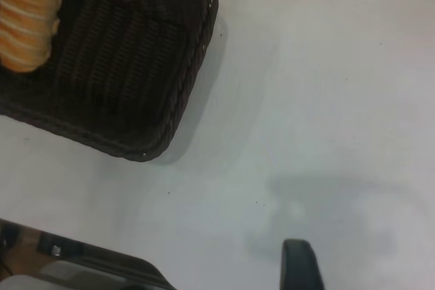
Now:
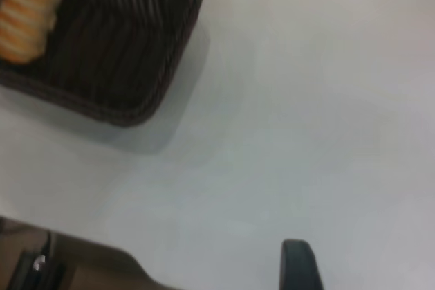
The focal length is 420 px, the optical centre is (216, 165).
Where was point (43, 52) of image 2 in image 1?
[48, 57]
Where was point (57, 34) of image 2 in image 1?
[61, 33]
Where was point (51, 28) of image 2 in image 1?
[54, 32]
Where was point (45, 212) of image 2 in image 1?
[70, 224]
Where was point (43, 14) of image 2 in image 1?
[43, 21]
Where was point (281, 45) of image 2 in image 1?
[308, 36]
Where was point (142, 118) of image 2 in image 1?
[156, 152]
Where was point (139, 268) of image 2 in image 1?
[163, 277]
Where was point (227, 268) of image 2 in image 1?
[247, 280]
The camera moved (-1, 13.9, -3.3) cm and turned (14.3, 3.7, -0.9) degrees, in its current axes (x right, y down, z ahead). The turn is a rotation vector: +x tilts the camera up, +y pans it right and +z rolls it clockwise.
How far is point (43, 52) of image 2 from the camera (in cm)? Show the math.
Match in image 1: (48, 57)
Lens distortion: small
Corrected for the turn = (48, 57) rotated by (-14.3, -3.7, 0.9) degrees = (23, 160)
Shift in y = 160 - 52 = 108 px
Pixels from centre = 160 - 165 = -5 px
Depth = (focal length · move down - pixels from centre · move ahead) / shift = (420 · 13.9 - (-5) · (-3.3)) / 108 = (5838 - 16.5) / 108 = 5821.5 / 108 = 53.9 cm
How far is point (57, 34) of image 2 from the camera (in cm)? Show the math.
Match in image 1: (61, 33)
Lens distortion: small
Corrected for the turn = (61, 33) rotated by (-14.3, -3.7, 0.9) degrees = (39, 138)
Shift in y = 138 - 34 = 104 px
Pixels from centre = 138 - 165 = -27 px
Depth = (focal length · move down - pixels from centre · move ahead) / shift = (420 · 13.9 - (-27) · (-3.3)) / 104 = (5838 - 89.1) / 104 = 5748.9 / 104 = 55.3 cm
